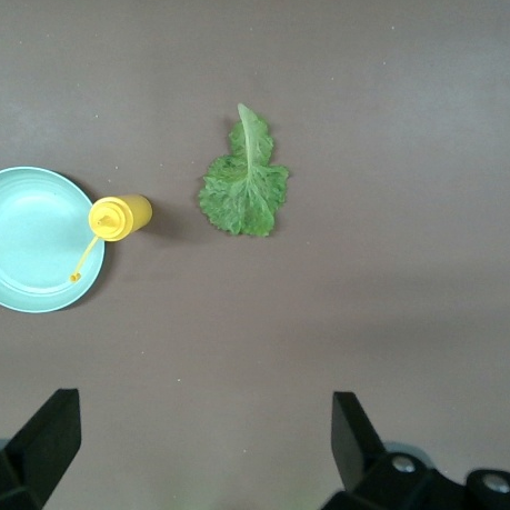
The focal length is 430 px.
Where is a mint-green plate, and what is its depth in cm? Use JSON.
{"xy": [25, 235], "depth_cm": 59.3}
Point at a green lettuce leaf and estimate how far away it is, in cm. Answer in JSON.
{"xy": [241, 196], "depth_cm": 58.3}
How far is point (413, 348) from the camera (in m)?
0.634
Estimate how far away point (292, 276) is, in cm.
61.5
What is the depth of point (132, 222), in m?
0.461
